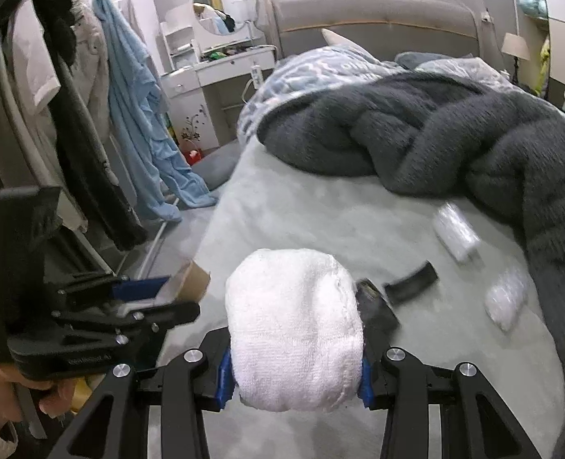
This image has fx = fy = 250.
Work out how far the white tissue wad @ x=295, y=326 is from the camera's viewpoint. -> 8.4 centimeters
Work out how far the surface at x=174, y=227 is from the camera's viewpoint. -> 116.9 centimeters
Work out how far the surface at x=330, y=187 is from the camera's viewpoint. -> 36.0 centimeters
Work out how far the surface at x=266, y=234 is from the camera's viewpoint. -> 31.1 centimeters
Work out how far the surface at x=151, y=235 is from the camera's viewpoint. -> 110.3 centimeters
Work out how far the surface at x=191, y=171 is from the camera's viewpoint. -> 138.4 centimeters
